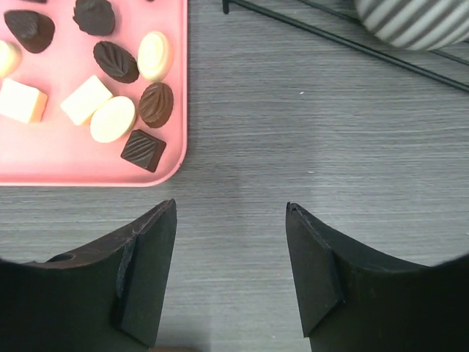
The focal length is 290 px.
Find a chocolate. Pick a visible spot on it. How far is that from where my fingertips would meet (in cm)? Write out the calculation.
Where the fingertips would meet: at (230, 210), depth ~ 14.9 cm
Chocolate: at (33, 28), depth ~ 21.4 cm
Ahead = object depth - fingertip depth = 21.4 - 14.9 = 6.5 cm
Right of the fingertips ~ -14.9 cm
Down from the fingertips ~ -12.8 cm
Distance = sqrt(ahead**2 + right**2 + down**2) = sqrt(6.5**2 + (-14.9)**2 + (-12.8)**2) = 20.7 cm
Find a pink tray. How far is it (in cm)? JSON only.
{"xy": [53, 152], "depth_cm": 23.0}
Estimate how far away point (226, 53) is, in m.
0.231
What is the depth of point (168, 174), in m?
0.219
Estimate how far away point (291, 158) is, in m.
0.233
